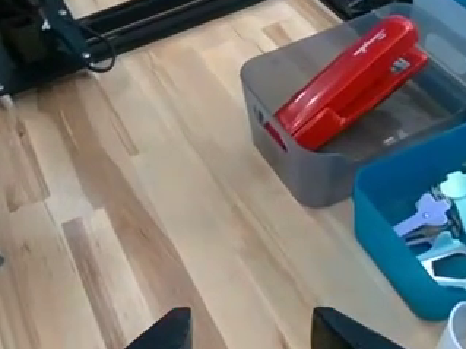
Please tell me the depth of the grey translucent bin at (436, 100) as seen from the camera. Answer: 18.6 in
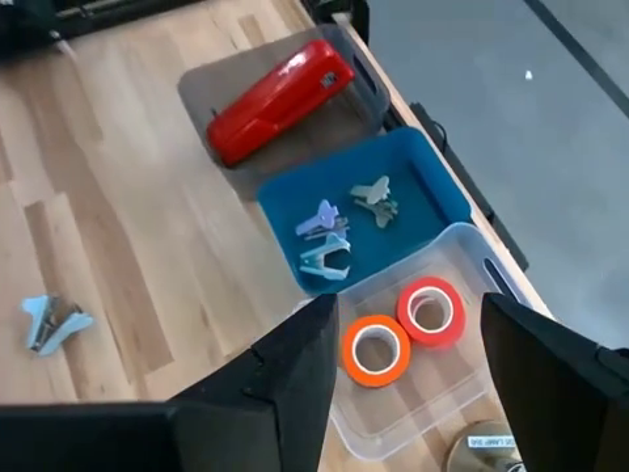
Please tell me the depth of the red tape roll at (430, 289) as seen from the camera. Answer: 15.8 in
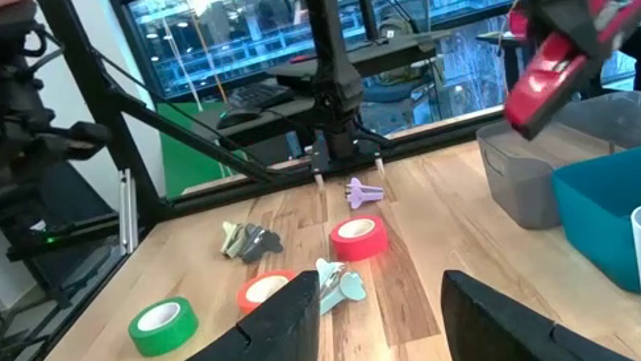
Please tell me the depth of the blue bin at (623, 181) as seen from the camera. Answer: 15.8 in
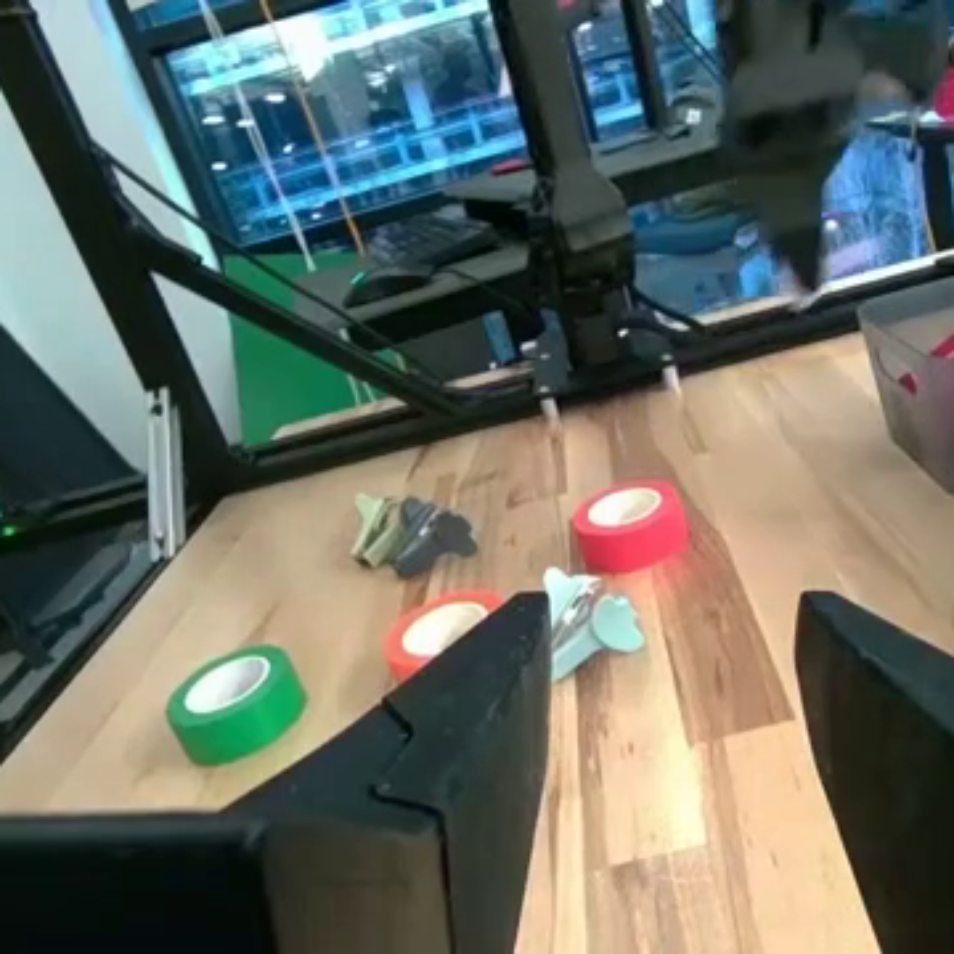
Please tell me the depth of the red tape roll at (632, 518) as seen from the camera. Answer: 19.3 in
